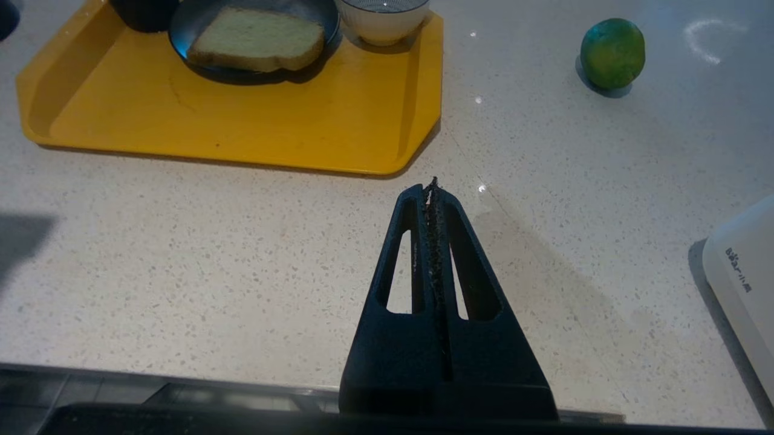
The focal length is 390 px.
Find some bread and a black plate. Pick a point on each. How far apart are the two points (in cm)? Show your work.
Bread: at (264, 41), depth ≈ 43.5 cm
Black plate: at (184, 32), depth ≈ 45.9 cm
Difference across the image ≈ 10.5 cm
Depth difference = 45.9 - 43.5 = 2.4 cm
Total distance = sqrt(difference across the image^2 + depth difference^2) = sqrt(10.5^2 + 2.4^2) = 10.8 cm
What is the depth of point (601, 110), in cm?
43.3
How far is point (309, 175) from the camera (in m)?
0.376
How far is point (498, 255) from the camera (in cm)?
33.6
